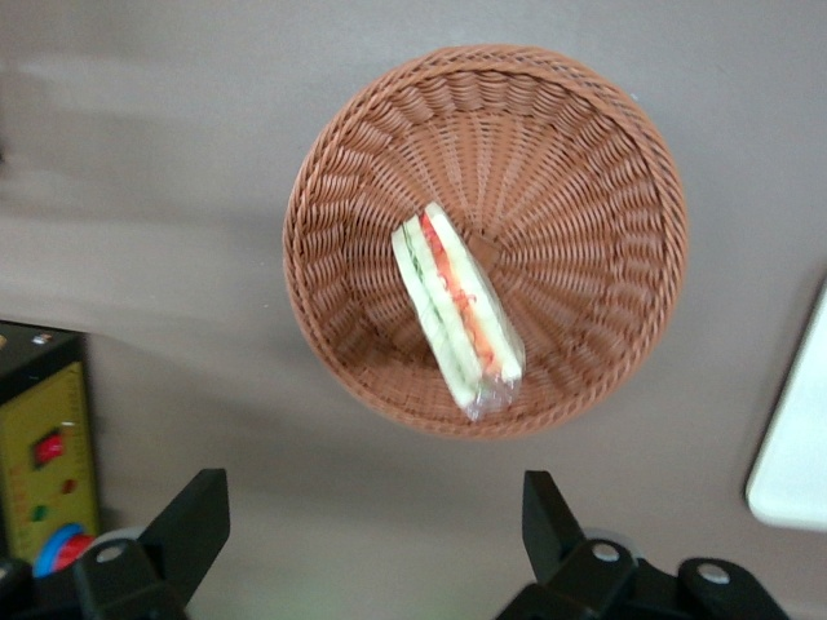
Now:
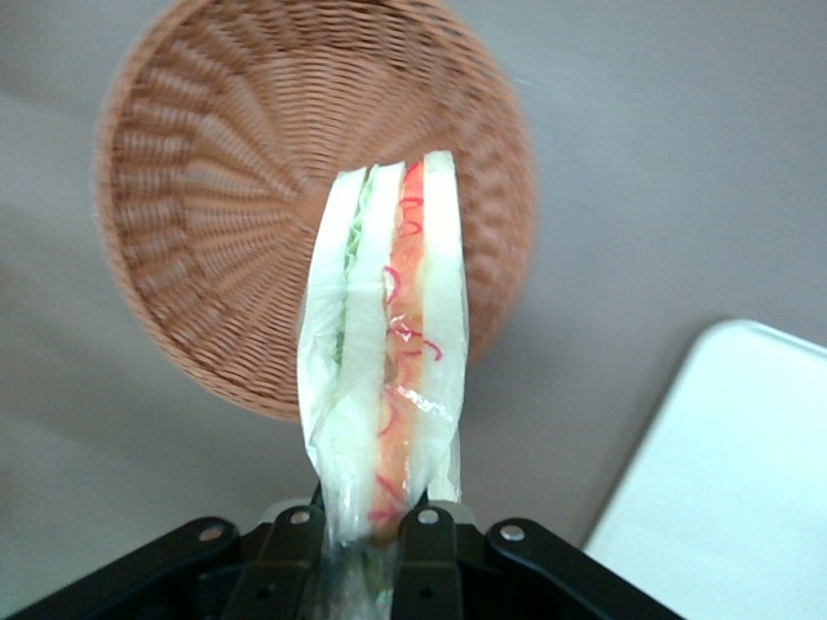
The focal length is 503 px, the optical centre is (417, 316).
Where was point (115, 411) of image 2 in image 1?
[317, 463]
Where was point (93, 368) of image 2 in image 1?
[290, 433]
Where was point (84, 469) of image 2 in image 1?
[300, 516]
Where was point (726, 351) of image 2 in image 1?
out of view
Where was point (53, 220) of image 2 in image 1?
[229, 318]
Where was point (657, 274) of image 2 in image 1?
[780, 233]
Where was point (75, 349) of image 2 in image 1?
[271, 421]
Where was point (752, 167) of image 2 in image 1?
out of view
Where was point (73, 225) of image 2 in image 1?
[247, 319]
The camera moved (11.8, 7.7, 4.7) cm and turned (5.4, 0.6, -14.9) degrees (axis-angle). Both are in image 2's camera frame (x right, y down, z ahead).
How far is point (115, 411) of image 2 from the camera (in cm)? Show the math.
Match in image 1: (317, 463)
Lens distortion: small
Without the rotation = (317, 463) rotated by (-5.4, -0.6, 14.9) degrees = (267, 483)
Parallax in x = 267 - 115 = 152 px
Pixels from centre = 267 - 417 = -150 px
Depth = (focal length · move right - pixels from centre · move ahead) / parallax = (503 · 11.8 - (-150) · 4.7) / 152 = (5935.4 - (-705)) / 152 = 6640.4 / 152 = 43.7 cm
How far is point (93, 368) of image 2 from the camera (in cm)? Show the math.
Match in image 1: (290, 433)
Lens distortion: small
Without the rotation = (290, 433) rotated by (-5.4, -0.6, 14.9) degrees = (249, 445)
Parallax in x = 249 - 93 = 156 px
Pixels from centre = 249 - 417 = -168 px
Depth = (focal length · move right - pixels from centre · move ahead) / parallax = (503 · 11.8 - (-168) · 4.7) / 156 = (5935.4 - (-789.6)) / 156 = 6725 / 156 = 43.1 cm
